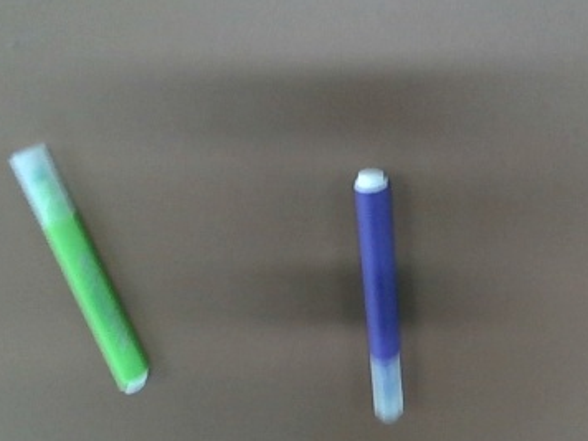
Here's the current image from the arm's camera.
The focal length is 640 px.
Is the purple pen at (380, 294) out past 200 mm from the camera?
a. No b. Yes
b.
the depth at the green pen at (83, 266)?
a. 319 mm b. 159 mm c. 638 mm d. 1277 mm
a.
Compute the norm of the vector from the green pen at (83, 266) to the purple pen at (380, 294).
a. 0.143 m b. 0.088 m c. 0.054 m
a.
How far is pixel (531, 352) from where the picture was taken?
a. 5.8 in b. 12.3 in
b.
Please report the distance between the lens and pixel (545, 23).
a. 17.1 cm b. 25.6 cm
b.
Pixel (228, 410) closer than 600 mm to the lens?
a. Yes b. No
a.
